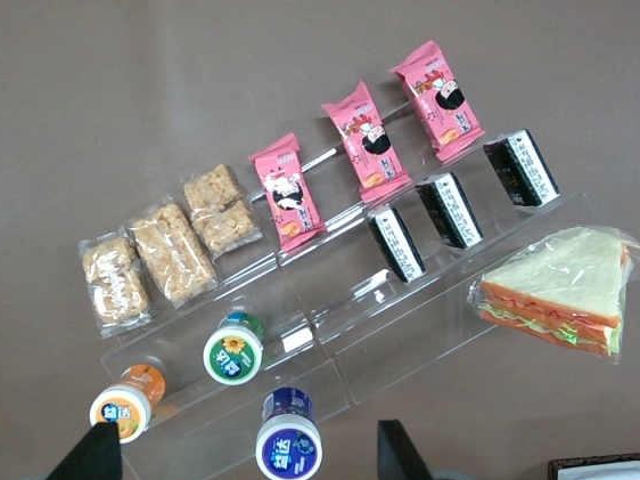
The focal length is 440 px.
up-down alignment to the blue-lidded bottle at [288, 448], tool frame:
Down 11.4 cm
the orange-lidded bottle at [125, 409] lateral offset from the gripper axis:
Left 14.0 cm
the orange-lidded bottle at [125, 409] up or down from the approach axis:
Down
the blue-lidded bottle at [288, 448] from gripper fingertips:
22.2 cm
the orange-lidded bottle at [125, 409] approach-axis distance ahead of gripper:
25.1 cm
